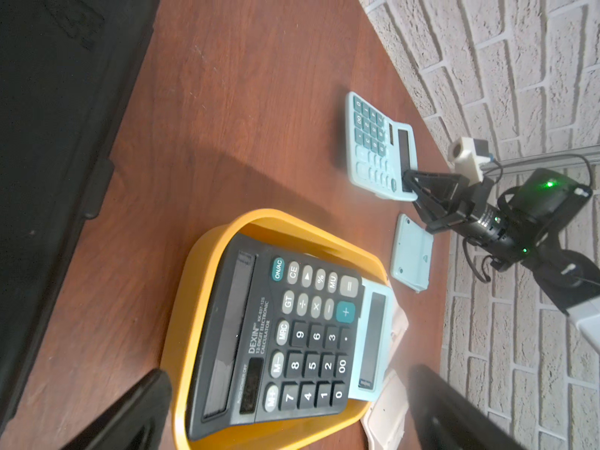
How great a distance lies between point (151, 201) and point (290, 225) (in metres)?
0.102

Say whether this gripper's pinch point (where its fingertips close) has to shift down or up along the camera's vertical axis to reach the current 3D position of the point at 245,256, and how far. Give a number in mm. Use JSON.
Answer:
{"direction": "up", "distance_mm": 33}

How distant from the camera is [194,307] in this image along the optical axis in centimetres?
13.8

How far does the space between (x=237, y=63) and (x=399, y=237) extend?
384 mm

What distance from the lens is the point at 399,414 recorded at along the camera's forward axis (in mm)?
433

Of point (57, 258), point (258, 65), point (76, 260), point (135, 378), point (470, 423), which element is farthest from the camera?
point (258, 65)

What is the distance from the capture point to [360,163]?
1.121ft

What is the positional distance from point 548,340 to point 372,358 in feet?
2.098

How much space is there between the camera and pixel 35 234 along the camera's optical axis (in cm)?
9.6

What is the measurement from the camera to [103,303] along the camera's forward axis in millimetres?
157

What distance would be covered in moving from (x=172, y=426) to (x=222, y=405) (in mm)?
36

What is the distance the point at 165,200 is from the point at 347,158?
229mm

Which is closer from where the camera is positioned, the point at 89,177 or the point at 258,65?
the point at 89,177

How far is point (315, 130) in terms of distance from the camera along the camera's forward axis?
0.321 meters

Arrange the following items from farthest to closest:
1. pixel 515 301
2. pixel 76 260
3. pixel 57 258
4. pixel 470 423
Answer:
pixel 515 301 → pixel 76 260 → pixel 57 258 → pixel 470 423

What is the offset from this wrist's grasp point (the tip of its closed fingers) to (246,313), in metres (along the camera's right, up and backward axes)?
(-0.033, -0.004, -0.076)

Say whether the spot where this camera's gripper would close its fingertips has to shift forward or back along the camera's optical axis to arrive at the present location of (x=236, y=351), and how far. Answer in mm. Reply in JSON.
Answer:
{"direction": "forward", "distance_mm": 69}

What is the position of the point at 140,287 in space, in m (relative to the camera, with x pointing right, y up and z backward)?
(-0.113, -0.041, -0.173)

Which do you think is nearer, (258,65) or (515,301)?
(258,65)

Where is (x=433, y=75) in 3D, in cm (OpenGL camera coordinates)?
(27.8, 29.2, -54.6)

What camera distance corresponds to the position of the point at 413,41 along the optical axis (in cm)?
48.8

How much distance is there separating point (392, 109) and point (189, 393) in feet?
1.682

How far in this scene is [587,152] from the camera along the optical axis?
0.657 metres

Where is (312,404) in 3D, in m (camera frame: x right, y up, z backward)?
(0.010, -0.136, -0.200)

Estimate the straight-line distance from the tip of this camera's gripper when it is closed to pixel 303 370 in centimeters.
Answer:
11.7

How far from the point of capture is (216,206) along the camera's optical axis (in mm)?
218

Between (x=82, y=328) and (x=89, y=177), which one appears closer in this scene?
(x=89, y=177)
